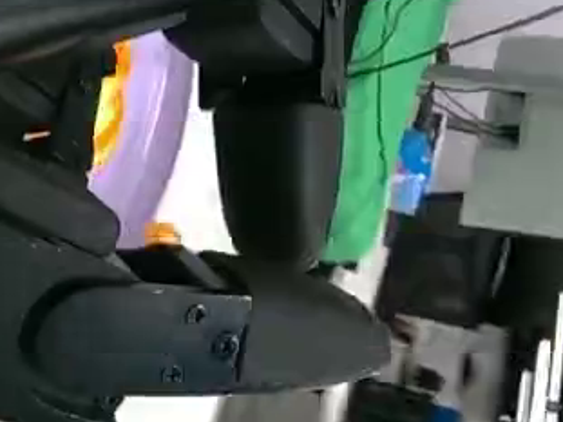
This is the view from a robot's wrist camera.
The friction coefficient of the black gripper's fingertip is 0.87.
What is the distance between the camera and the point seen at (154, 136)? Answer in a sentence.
Relative to the camera, the point seen at (154, 136) sits at a depth of 0.43 meters.

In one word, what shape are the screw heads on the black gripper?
Round

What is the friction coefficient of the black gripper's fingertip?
0.87

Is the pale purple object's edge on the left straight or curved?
Its edge is curved.

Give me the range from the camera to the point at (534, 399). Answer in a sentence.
The distance between the lens and the point at (534, 399) is 4.74 meters.

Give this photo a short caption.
Black robot gripper beside a green cloth

